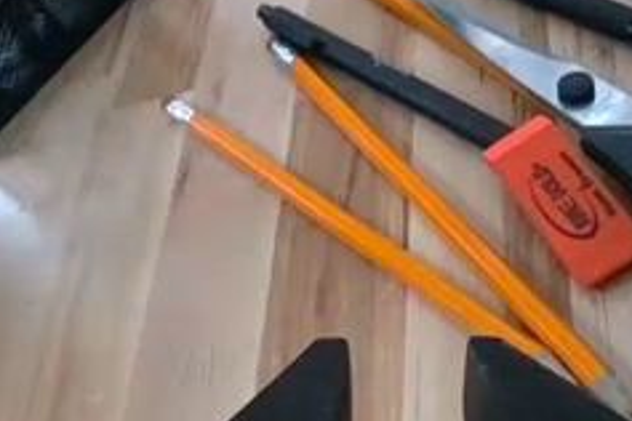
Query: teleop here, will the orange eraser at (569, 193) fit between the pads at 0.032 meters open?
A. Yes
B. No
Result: A
